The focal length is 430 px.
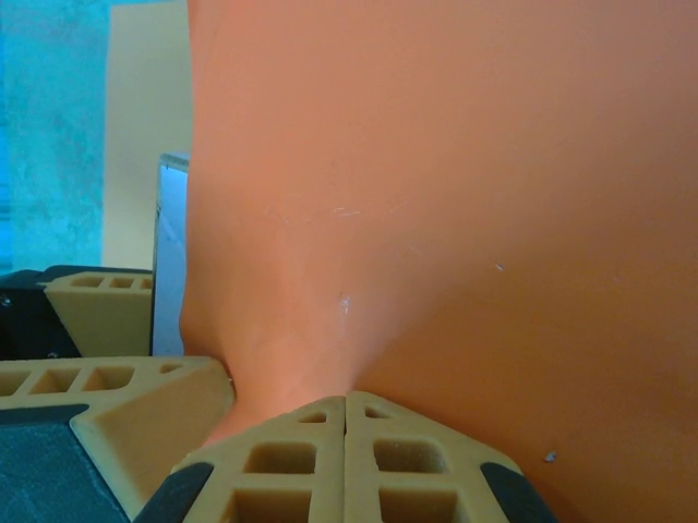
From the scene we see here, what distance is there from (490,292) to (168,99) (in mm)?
246

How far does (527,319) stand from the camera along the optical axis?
0.066 metres

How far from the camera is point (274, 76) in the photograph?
0.307 ft

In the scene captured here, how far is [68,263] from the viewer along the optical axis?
392 mm

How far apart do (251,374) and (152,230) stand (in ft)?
0.666

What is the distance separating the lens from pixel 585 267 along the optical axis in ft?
0.200

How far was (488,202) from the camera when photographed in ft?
0.223

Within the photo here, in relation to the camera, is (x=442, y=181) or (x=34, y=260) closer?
(x=442, y=181)

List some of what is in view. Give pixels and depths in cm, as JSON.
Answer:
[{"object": "paper", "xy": [436, 196], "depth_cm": 7.4}]

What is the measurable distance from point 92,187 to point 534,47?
14.19 inches

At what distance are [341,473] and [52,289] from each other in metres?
0.138

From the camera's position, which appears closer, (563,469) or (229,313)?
(563,469)

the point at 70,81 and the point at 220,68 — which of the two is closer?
the point at 220,68

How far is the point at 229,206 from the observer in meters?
0.109

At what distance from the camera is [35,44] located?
0.387 metres

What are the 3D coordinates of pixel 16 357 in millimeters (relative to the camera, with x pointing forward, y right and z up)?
(153, -119, -36)

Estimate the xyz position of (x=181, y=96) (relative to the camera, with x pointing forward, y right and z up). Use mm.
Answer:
(245, -94, 93)

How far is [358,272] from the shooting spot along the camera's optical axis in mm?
87
